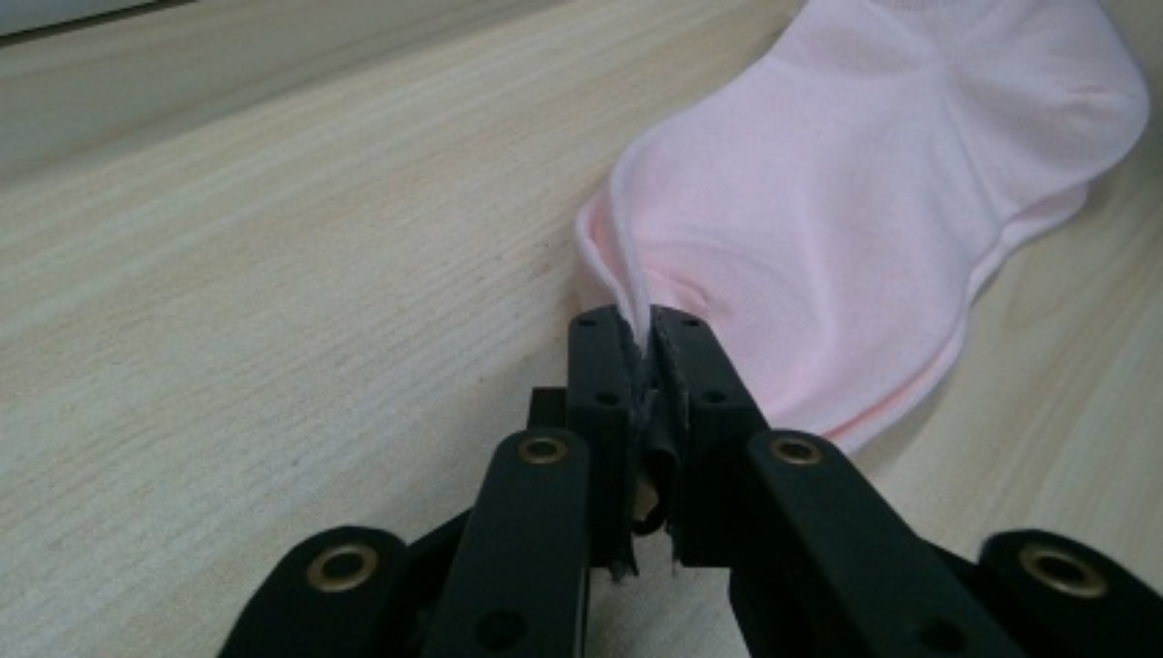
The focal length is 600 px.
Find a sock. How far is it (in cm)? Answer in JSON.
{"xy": [813, 212], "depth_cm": 13.7}
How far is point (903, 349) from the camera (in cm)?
11.7
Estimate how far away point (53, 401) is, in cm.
9.5
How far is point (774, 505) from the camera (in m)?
0.060
